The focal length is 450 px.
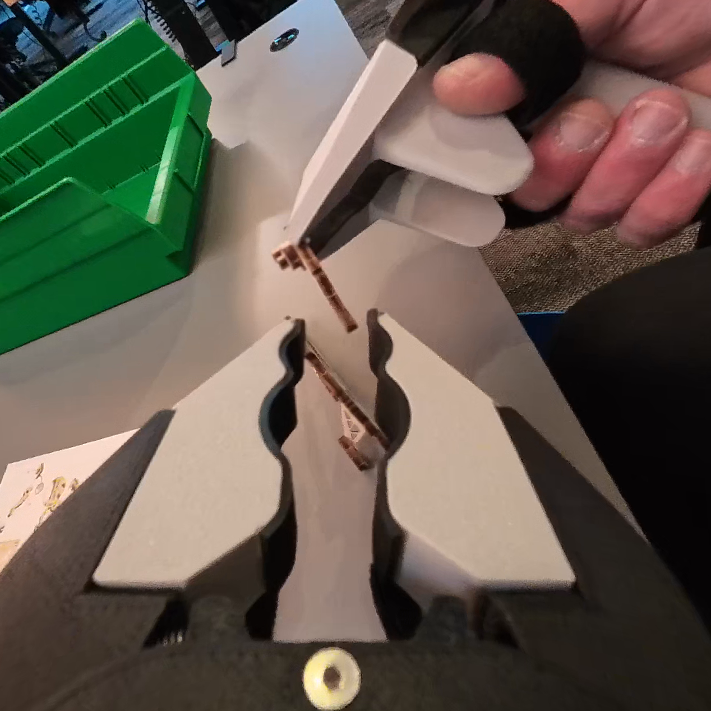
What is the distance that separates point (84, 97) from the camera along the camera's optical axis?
40.8 centimetres

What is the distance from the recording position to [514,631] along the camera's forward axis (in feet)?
0.188

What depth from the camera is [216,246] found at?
1.124 ft

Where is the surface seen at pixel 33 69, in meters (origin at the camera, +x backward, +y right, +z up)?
(-3.676, -2.670, 2.364)

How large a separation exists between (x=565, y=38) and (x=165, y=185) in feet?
0.883

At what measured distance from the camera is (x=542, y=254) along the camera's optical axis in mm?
1038

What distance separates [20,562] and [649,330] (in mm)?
330

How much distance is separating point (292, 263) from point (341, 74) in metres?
0.323

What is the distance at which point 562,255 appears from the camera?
3.338 ft

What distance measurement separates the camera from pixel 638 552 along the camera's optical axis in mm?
68

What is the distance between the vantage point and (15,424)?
1.103ft

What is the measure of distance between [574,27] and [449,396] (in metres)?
0.113

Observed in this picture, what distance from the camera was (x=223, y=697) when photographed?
0.152 ft

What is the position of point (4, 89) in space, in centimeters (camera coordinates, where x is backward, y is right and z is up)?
(-327.9, -261.2, 196.4)

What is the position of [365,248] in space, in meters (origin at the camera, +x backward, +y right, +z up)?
(-0.275, 0.005, 0.064)

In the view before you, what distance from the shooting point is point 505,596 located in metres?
0.061
